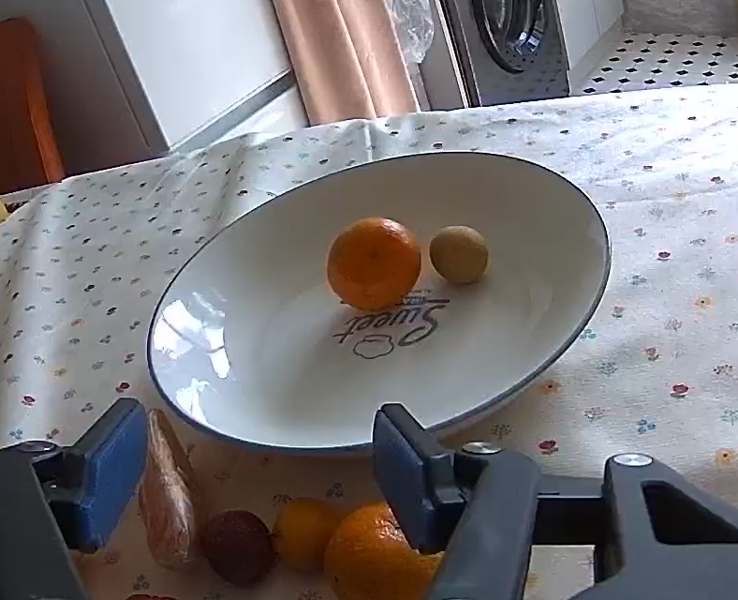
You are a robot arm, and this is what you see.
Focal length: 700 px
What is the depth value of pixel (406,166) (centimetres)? 37.7 centimetres.
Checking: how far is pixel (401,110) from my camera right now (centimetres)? 141.2 centimetres.
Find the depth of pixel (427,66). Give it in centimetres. 160.0 centimetres.
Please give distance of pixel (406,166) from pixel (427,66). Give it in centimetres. 132.0 centimetres.
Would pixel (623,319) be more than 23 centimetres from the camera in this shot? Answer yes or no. Yes.
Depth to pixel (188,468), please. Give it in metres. 0.273 metres.
